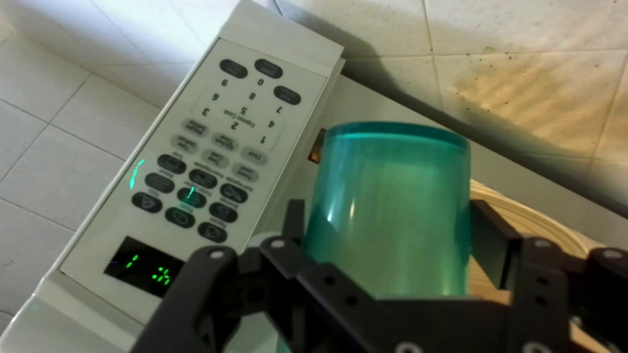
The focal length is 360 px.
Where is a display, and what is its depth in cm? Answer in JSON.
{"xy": [145, 267], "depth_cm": 17.7}
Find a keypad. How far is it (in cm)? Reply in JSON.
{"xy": [210, 161], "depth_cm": 20.0}
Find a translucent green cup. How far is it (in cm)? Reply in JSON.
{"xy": [392, 191], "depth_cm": 14.1}
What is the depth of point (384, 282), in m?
0.13
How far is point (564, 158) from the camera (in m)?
0.29
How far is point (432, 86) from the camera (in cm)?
27.6
